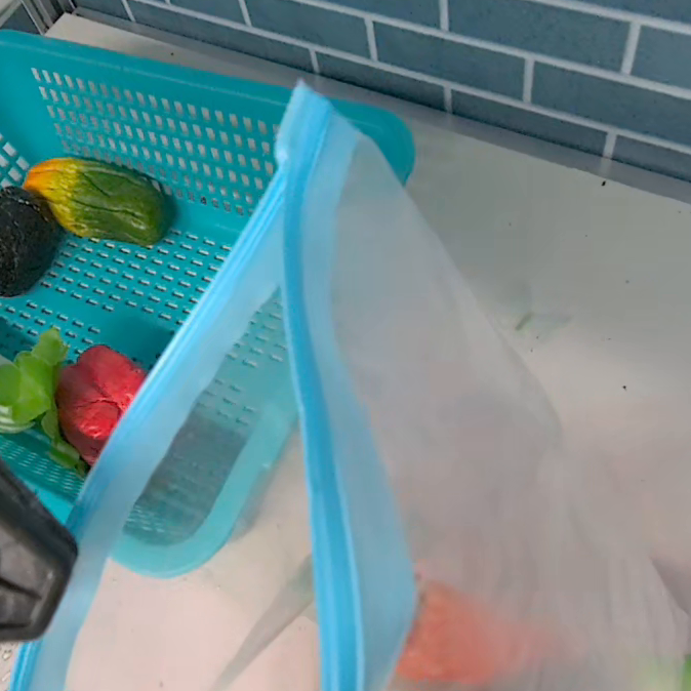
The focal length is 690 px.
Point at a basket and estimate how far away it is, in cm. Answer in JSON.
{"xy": [27, 99], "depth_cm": 51.8}
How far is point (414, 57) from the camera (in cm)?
52.2
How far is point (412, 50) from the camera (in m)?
0.516
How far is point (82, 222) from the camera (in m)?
0.507
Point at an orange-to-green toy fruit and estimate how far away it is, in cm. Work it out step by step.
Pixel: (103, 197)
Endpoints: (26, 189), (171, 211)
Size in pixels = √((171 - 26)² + (211 - 189)²) = 147 px
Real size ≈ 11.1 cm
Distance from the camera = focal length × real size / size in pixels = 690 × 11.1 / 147 = 52.1 cm
